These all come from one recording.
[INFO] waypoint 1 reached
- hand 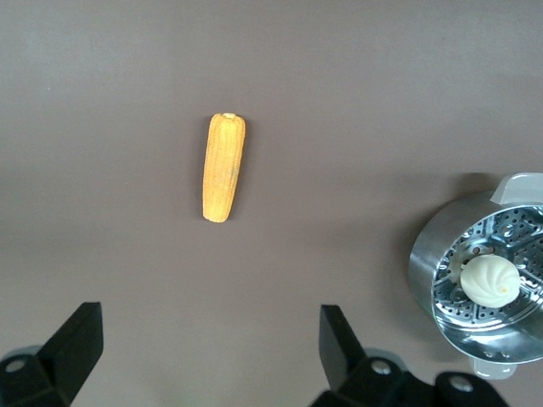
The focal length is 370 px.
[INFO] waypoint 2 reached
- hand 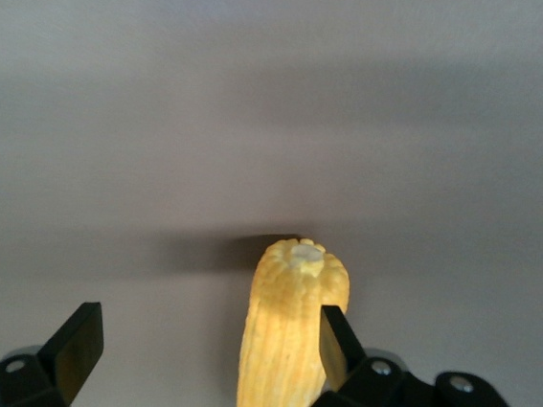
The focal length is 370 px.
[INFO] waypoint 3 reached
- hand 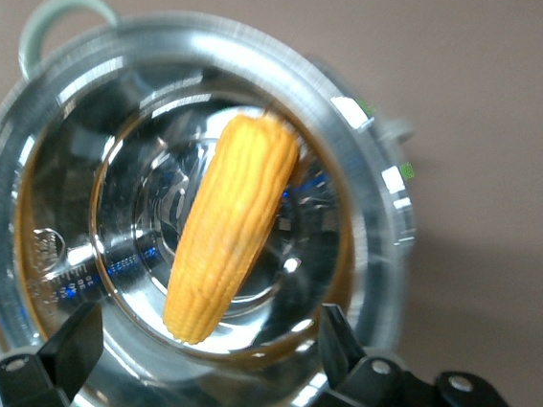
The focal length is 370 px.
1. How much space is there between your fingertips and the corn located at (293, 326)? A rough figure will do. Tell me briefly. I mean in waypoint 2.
About 4 cm straight-line.
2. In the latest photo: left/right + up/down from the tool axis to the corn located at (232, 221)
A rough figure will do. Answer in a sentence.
You'd go 1 cm to the right and 3 cm up.
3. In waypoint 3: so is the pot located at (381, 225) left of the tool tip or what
no
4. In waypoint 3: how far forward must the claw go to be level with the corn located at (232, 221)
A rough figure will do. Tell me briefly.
4 cm along the approach axis.
